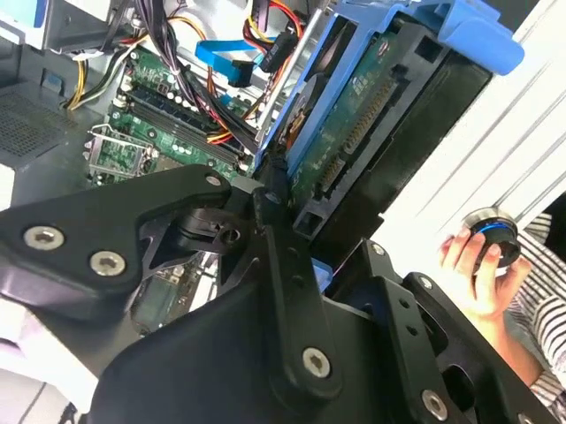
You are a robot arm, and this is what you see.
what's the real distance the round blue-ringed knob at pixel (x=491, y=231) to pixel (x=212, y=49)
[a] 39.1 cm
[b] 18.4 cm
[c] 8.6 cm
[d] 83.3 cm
a
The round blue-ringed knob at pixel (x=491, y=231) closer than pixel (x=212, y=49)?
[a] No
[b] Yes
a
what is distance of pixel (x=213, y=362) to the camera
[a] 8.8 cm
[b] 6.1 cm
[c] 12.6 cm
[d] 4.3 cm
b
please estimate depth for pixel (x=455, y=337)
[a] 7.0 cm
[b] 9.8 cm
b
